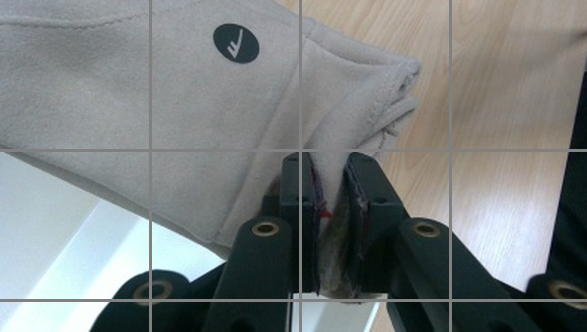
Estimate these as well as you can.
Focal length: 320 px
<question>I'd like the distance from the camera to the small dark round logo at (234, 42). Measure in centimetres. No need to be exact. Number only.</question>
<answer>15</answer>
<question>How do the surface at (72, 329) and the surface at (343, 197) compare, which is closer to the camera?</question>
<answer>surface at (343, 197)</answer>
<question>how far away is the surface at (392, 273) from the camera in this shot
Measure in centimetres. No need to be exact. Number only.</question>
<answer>8</answer>
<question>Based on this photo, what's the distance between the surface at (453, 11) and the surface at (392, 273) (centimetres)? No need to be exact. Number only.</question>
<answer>41</answer>
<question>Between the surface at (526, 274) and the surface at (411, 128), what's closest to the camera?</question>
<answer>surface at (526, 274)</answer>
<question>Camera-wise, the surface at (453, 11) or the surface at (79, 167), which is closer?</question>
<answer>surface at (79, 167)</answer>
